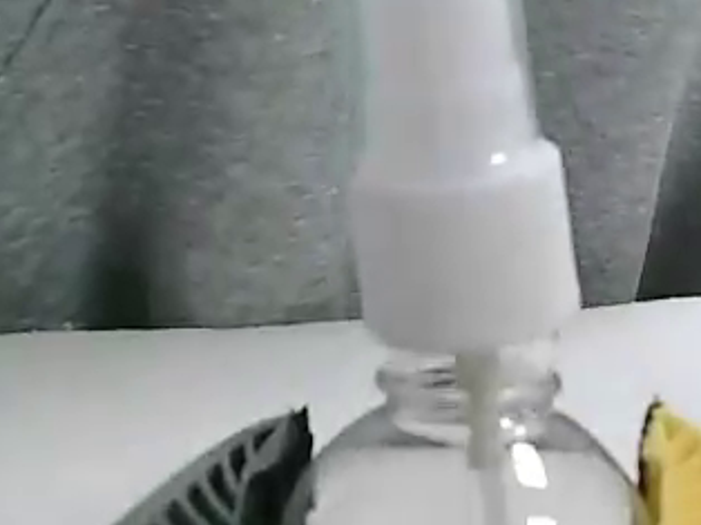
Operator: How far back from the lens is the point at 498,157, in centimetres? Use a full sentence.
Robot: The point at 498,157 has a depth from the camera of 9.6 cm.
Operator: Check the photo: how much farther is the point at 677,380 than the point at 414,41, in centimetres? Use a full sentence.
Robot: How much farther the point at 677,380 is than the point at 414,41 from the camera: 22.4 cm.
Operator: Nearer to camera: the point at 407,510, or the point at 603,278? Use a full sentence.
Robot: Comparing how far the point at 407,510 and the point at 603,278 are from the camera, the nearer is the point at 407,510.
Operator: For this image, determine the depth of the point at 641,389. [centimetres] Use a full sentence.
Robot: From the viewpoint of this photo, the point at 641,389 is 31.2 cm away.
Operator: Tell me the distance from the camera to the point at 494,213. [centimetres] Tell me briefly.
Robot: The depth of the point at 494,213 is 9.6 cm.
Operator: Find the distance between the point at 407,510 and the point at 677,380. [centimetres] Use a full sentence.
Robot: The point at 407,510 and the point at 677,380 sit about 23.8 cm from each other.
